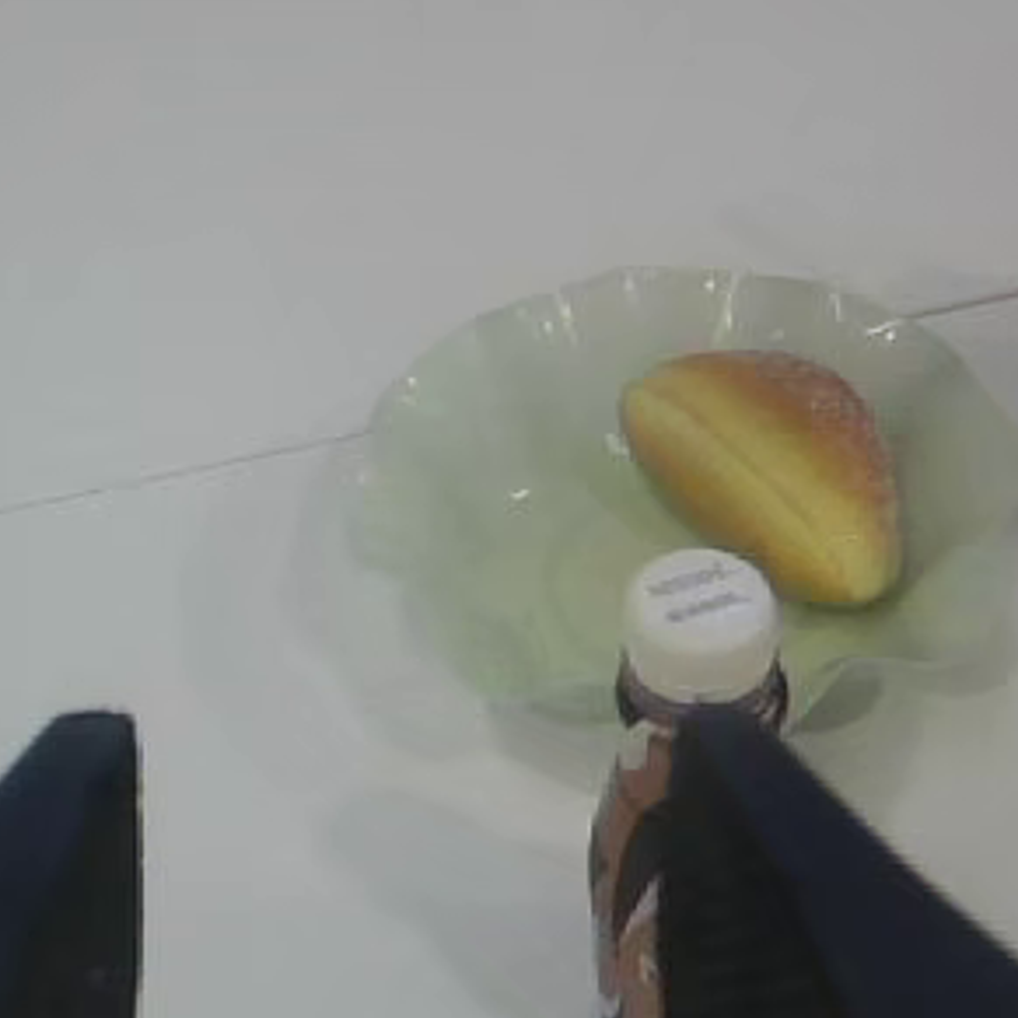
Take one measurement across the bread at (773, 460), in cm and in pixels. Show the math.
True size ~ 10.2 cm
Endpoints: (675, 362), (893, 580)
Size in the image = sqrt((893 - 675)**2 + (580 - 362)**2) = 308 px
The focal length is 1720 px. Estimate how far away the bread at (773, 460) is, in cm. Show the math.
Distance = focal length * true size / size in the image = 1720 * 10.2 / 308 = 57.0 cm
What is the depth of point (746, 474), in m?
0.551
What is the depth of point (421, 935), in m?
0.492
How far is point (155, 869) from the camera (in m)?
0.522
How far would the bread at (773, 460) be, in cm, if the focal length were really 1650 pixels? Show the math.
Distance = focal length * true size / size in the image = 1650 * 10.2 / 308 = 54.6 cm
